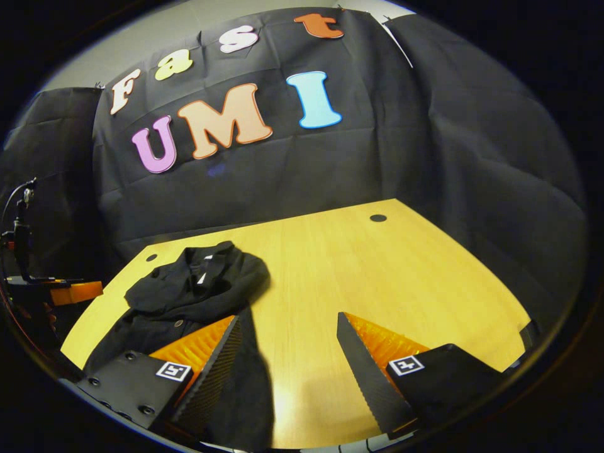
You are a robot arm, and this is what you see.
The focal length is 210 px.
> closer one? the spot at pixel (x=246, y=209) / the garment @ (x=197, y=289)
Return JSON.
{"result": "garment @ (x=197, y=289)"}
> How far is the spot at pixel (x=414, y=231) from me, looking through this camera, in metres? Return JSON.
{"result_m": 0.501}
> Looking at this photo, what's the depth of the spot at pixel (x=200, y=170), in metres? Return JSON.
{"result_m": 0.791}
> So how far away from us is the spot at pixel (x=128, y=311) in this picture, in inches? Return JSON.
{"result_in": 12.8}
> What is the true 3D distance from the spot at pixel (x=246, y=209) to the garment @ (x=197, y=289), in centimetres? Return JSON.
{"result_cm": 53.3}
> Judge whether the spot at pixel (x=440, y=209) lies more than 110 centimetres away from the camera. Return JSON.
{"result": false}
